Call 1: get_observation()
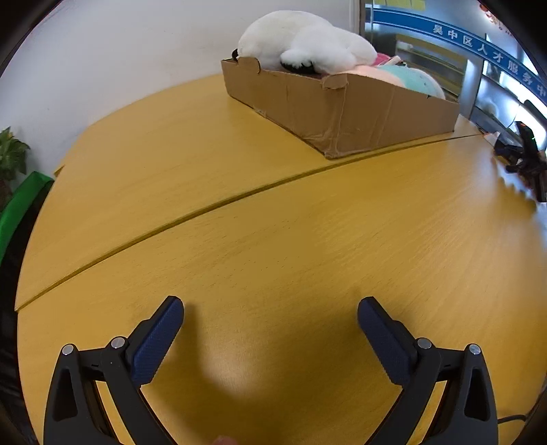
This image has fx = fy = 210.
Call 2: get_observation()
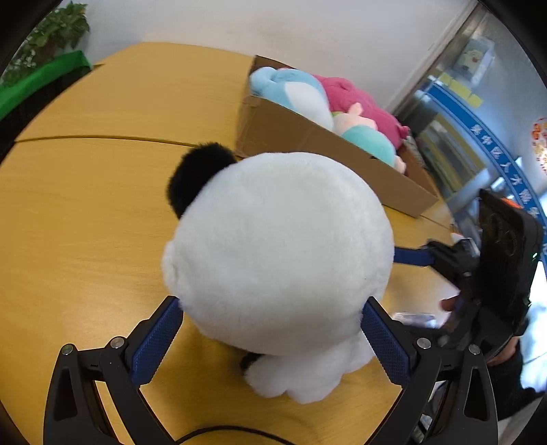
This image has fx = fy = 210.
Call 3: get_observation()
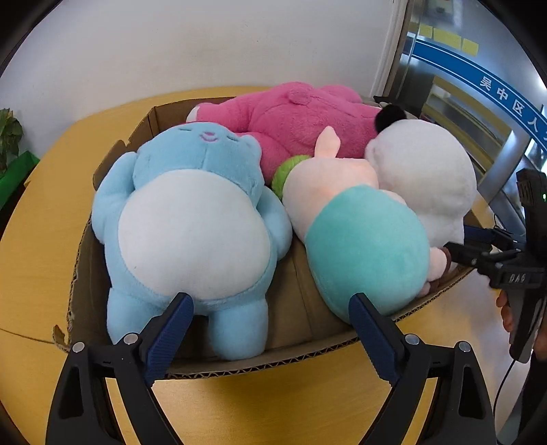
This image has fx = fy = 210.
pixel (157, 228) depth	101 mm
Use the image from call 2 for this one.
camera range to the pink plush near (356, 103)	353 mm
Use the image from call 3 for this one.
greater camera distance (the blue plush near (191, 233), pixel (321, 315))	pixel (321, 315)
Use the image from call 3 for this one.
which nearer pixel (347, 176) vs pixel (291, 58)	pixel (347, 176)
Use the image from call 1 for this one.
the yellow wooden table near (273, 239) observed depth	158 mm
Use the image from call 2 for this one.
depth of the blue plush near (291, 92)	236 mm
